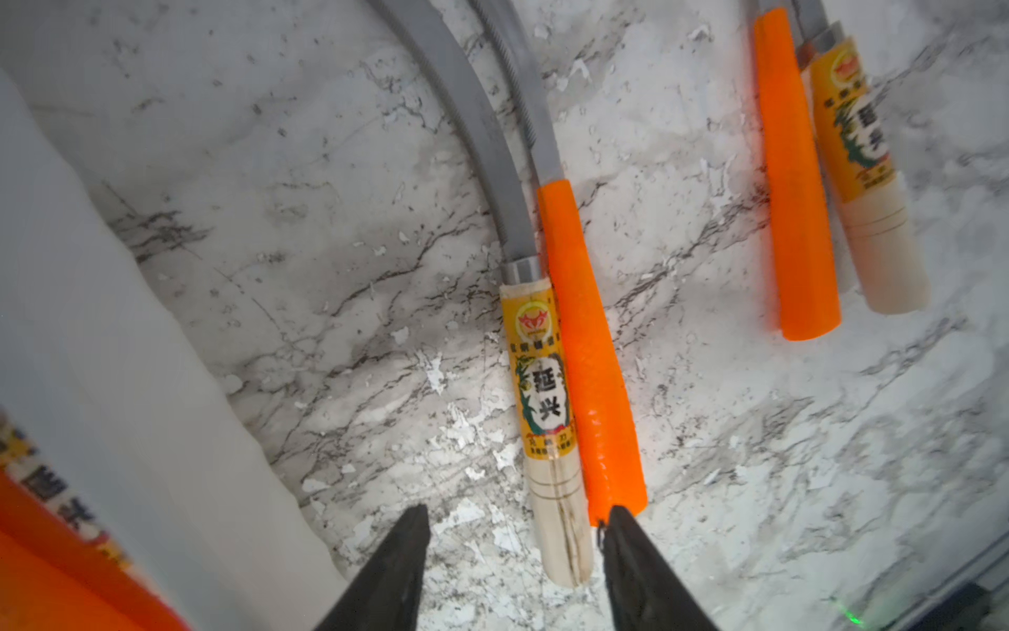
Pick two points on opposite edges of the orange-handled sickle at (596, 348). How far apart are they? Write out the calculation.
Physical size ≈ 2.0 cm
Edge pixels: (566, 354), (613, 346)
Apparent size = √((613 - 566)² + (354 - 346)²) = 48 px
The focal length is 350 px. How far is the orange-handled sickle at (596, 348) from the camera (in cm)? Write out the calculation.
Distance from the camera = focal length × physical size / apparent size = 350 × 2.0 / 48 = 14.6 cm
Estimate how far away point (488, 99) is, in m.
0.14
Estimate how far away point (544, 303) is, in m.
0.14
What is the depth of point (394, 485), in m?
0.15
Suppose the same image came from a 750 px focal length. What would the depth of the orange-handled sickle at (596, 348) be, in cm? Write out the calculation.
Distance from the camera = focal length × physical size / apparent size = 750 × 2.0 / 48 = 31.2 cm
